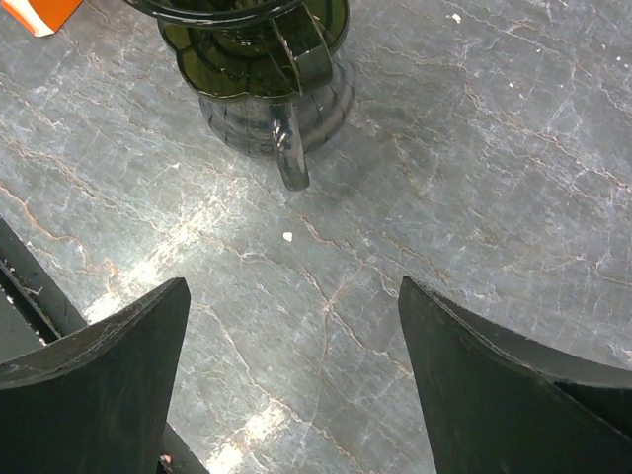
Are the camera and point x=178, y=288 more than 0.29 metres apart? Write 1 for yes and 0 for no.
Answer:
0
Depth of point x=380, y=321 from the viewer? Use a full sentence.
Answer:
Along the camera's viewing axis, point x=380, y=321 is 0.296 metres out.
What's the distance from my viewpoint to point x=611, y=130? Use a full sentence.
Answer:
The scene depth at point x=611, y=130 is 0.306 metres.
